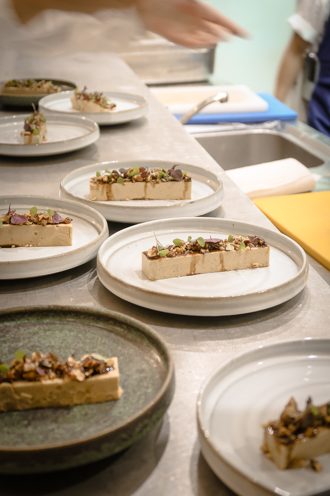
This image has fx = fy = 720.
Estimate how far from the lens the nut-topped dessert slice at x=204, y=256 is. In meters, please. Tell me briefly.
0.777 meters from the camera.
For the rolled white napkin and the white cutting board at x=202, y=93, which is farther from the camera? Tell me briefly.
The more distant is the white cutting board.
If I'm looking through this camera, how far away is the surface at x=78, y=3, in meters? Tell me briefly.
About 0.672 meters.
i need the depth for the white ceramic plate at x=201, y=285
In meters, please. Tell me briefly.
Roughly 0.760 meters from the viewpoint.
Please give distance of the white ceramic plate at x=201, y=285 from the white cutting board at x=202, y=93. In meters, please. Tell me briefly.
Around 1.183 meters.
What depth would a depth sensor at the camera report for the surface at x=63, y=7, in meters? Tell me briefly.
0.668 meters or so.
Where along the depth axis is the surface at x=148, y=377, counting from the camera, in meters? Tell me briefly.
The camera is 0.656 meters from the surface at x=148, y=377.
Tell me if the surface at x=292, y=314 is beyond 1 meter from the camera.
nope
